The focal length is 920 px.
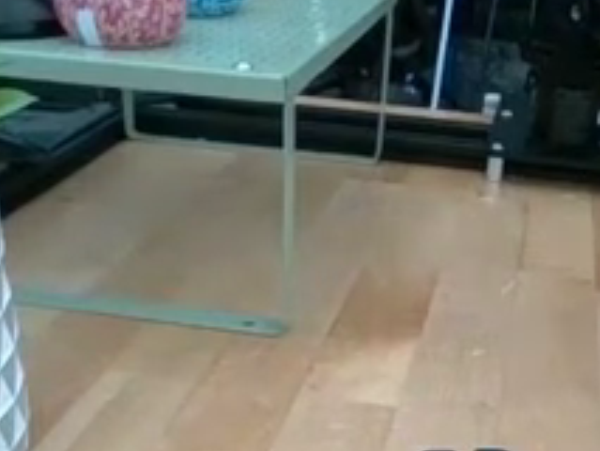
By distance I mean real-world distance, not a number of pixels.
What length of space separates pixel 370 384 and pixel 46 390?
147 mm

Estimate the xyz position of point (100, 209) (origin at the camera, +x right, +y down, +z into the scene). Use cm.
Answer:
(-13.3, -0.9, 63.2)

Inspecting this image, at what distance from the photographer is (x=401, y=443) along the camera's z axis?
376 millimetres

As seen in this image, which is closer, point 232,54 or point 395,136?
point 232,54

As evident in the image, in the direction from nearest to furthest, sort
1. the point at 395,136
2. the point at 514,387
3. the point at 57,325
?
the point at 514,387 < the point at 57,325 < the point at 395,136

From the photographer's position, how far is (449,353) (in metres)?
0.451

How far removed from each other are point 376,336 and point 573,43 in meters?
0.329

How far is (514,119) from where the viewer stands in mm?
737

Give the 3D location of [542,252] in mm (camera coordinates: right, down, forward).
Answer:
(155, 17, 575)

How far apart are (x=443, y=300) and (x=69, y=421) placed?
8.56 inches

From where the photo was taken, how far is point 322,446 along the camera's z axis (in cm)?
37.5

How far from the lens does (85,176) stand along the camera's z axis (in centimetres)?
69.3

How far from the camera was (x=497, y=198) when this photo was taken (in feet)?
2.177

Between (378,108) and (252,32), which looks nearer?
(252,32)

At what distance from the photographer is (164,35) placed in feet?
1.475

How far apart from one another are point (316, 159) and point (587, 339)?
325 millimetres

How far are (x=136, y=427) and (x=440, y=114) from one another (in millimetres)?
483

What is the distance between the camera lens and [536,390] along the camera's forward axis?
41.9 cm

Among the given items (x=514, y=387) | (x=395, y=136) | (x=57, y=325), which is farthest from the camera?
(x=395, y=136)

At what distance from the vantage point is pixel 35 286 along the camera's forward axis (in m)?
0.520

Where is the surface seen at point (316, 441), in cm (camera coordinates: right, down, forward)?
(0.7, 9.1, 37.8)

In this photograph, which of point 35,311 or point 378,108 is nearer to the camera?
point 35,311

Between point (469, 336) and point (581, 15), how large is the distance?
12.15 inches
